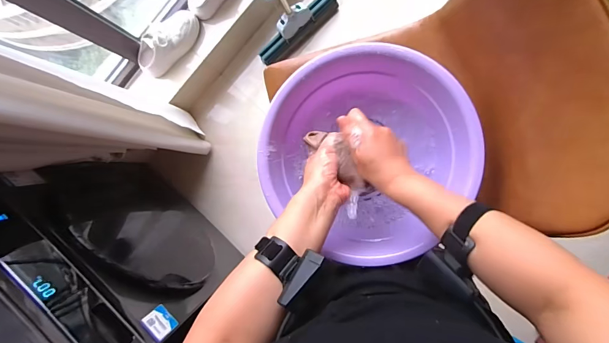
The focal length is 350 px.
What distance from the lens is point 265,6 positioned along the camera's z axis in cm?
138.7

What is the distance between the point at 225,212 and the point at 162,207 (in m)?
0.310

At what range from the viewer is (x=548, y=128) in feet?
1.303

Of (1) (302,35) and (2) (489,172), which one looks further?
(1) (302,35)

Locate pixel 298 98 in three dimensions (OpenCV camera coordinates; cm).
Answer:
(-0.9, -11.8, 55.9)

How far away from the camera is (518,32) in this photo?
40.0 cm

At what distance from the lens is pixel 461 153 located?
525 mm

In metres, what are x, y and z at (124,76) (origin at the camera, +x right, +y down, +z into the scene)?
(-0.655, -0.344, 1.258)

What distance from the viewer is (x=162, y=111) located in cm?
132.4

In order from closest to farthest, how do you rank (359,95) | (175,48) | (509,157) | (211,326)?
(211,326) → (509,157) → (359,95) → (175,48)

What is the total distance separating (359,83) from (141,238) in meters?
1.213

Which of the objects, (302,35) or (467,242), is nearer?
(467,242)

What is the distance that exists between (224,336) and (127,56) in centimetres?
121.4

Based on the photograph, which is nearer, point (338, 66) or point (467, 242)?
point (467, 242)

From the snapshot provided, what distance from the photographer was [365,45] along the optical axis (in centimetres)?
52.1

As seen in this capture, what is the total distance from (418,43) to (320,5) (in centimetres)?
87.1

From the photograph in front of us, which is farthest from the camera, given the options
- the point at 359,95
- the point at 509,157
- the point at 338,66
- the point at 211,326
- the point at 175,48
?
the point at 175,48

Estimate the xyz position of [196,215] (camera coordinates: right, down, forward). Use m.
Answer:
(-0.443, 0.182, 1.417)

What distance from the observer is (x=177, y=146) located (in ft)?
4.342

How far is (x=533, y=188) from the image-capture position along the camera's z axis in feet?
1.384

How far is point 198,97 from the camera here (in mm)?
1455

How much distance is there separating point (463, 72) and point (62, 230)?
0.900 metres

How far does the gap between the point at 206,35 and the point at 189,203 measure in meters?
0.670
